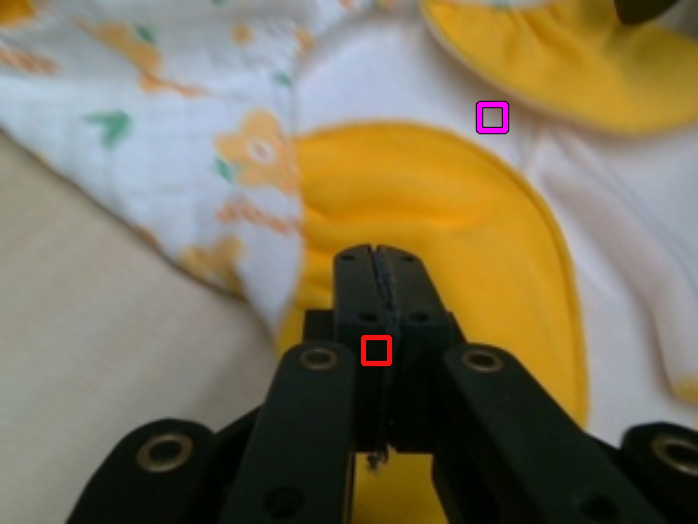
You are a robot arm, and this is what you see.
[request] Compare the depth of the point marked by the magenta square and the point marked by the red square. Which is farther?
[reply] point marked by the magenta square
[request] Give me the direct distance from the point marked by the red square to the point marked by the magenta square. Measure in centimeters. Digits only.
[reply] 13.3
